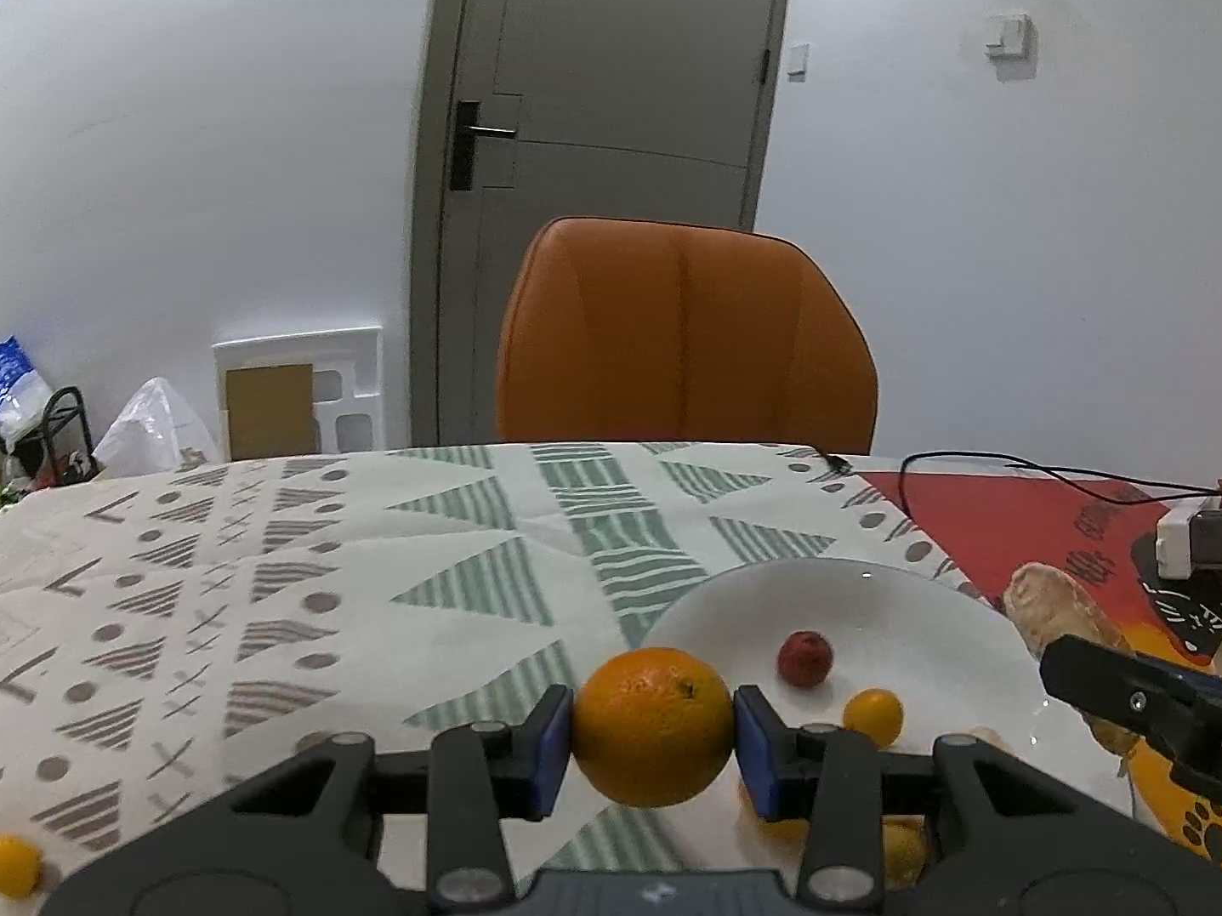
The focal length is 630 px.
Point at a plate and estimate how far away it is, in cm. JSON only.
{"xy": [900, 632], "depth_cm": 28.3}
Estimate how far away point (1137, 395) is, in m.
0.643
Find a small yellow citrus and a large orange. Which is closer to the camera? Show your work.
Small yellow citrus: at (872, 712), depth ~ 22.6 cm
Large orange: at (655, 712), depth ~ 12.9 cm
Depths: 12.9 < 22.6
Closer: large orange
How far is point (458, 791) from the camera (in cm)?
7.9
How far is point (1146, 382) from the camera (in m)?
0.623
